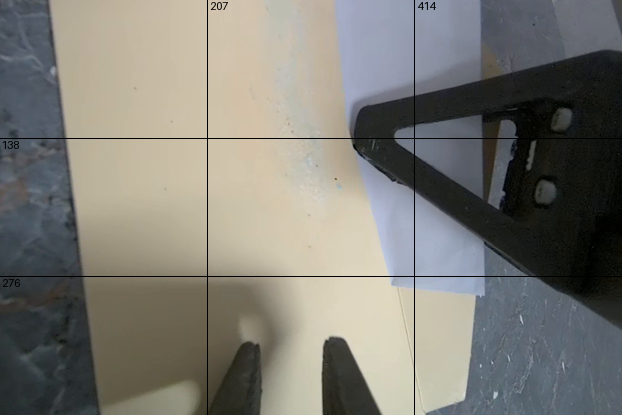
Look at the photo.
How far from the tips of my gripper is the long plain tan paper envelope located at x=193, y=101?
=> about 70 mm
